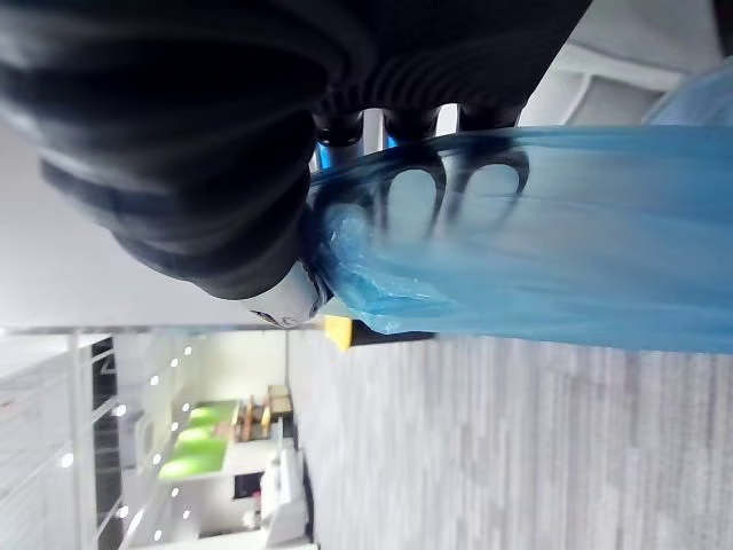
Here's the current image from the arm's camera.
What's the distance to the surface at <622, 366> from the camera position?
roughly 0.690 m

Camera distance of the surface at <703, 277>?
roughly 0.069 m

Find the depth of the surface at <515, 332>.
roughly 0.086 m

Depth of the surface at <452, 367> from the viewer?
roughly 1.311 m

Quick check: how far is the surface at <397, 99> from the surface at <622, 366>?
roughly 0.835 m

distance the surface at <340, 291> and the surface at <515, 332>
roughly 0.045 m

What's the z-distance of the surface at <446, 244> from the camera?
roughly 0.082 m

Tell me the distance from the camera to the surface at <397, 99>.
roughly 0.067 m

